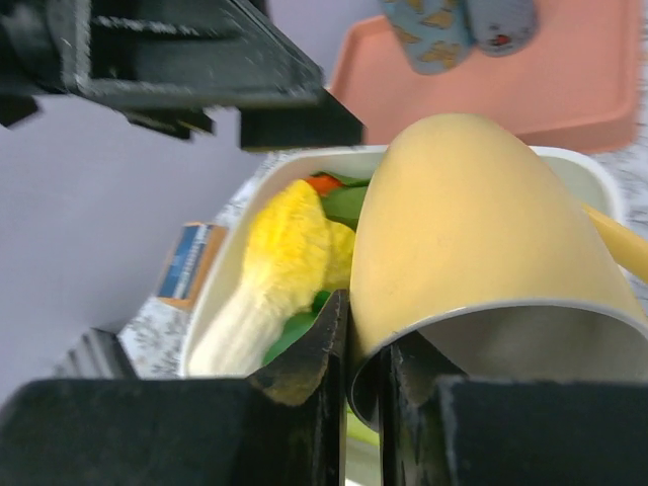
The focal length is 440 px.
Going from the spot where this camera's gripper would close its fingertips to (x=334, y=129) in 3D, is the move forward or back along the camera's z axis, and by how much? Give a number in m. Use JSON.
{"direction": "forward", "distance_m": 0.102}

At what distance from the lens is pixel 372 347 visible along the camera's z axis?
0.094 m

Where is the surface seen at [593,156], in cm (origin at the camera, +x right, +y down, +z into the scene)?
(24.6, -7.9, 37.7)

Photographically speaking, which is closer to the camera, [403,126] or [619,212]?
[619,212]

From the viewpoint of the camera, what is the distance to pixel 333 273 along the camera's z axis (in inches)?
15.40

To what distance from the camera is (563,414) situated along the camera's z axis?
30 millimetres

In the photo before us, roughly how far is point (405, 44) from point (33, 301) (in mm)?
569

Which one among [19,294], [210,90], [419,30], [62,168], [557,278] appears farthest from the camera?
[19,294]

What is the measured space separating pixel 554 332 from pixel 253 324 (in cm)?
28.8

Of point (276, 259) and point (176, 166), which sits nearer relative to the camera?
point (276, 259)

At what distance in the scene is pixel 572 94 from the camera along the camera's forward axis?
39.8 cm

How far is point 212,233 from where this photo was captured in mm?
563

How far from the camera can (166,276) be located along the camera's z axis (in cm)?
57.3

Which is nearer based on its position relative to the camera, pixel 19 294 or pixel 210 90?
pixel 210 90

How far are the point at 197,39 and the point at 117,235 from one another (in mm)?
526

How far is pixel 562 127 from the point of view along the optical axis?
36.6 cm

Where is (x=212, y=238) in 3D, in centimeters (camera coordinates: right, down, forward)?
(-13.8, -0.6, 56.1)

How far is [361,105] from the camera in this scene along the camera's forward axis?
55.4 cm

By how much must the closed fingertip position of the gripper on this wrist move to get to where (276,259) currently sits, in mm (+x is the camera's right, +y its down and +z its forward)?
(-55, -5, 249)

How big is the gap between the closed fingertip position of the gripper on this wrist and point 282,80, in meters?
0.083

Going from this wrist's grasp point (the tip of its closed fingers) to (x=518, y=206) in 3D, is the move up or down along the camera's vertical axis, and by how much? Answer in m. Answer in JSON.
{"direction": "up", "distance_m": 0.030}

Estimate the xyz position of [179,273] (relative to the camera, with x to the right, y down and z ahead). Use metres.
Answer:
(-0.177, 0.038, 0.560)

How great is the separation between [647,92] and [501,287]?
414 mm

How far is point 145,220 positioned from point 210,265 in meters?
0.157

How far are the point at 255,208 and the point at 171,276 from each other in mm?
168

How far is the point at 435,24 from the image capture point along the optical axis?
45.0cm

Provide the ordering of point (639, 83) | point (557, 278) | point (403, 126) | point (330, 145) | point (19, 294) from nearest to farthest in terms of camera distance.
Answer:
point (557, 278) < point (330, 145) < point (639, 83) < point (403, 126) < point (19, 294)
